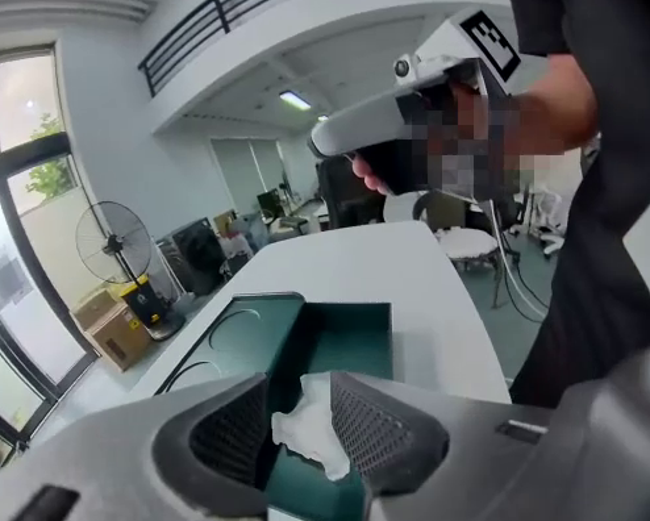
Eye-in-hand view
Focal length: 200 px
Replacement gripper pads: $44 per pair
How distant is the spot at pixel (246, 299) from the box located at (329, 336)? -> roughly 15 centimeters
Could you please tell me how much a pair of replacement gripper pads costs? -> A pair of replacement gripper pads costs $44.
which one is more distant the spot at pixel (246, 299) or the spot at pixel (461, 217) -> the spot at pixel (461, 217)
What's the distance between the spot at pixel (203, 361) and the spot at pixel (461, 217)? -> roughly 158 centimeters
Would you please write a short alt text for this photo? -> A gripper holds a crumpled white item over an open green box on a white table, while a person holds a device nearby.
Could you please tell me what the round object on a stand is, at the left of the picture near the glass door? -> A standing fan
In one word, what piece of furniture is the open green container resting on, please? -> Table
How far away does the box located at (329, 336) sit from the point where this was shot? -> roughly 29 centimeters
